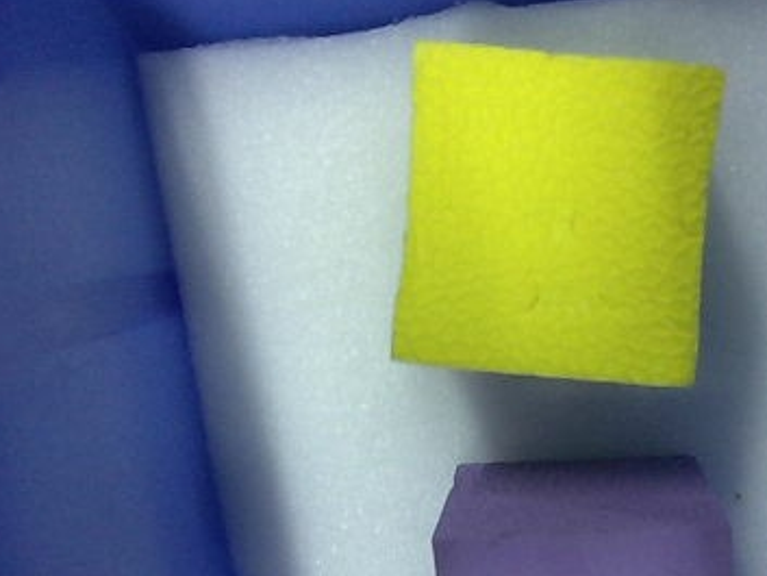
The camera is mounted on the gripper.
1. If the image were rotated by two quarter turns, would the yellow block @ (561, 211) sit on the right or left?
Left
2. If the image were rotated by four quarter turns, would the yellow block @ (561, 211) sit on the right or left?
Right
